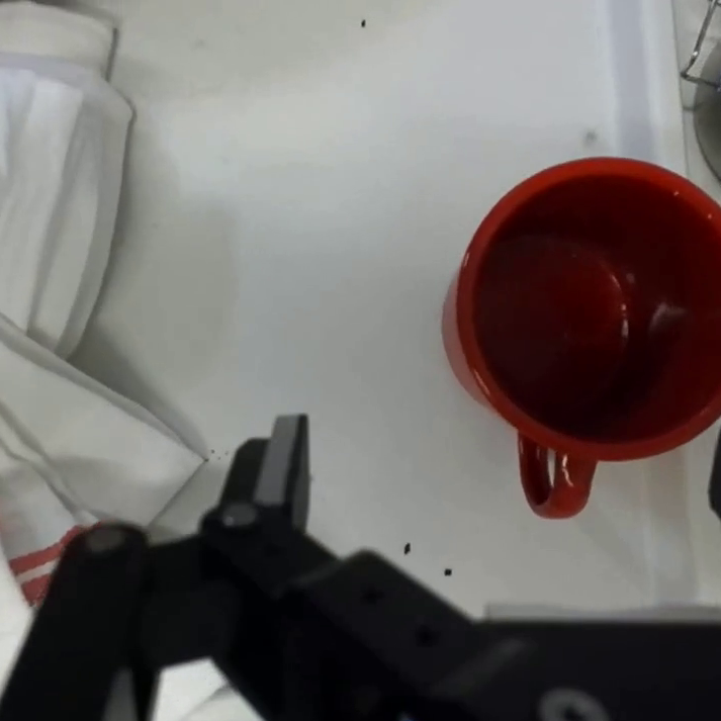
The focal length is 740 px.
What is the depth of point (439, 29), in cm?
29.9
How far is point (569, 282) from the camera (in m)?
0.292
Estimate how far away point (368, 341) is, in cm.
29.9
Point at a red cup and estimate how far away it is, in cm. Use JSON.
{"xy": [606, 313], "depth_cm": 29.2}
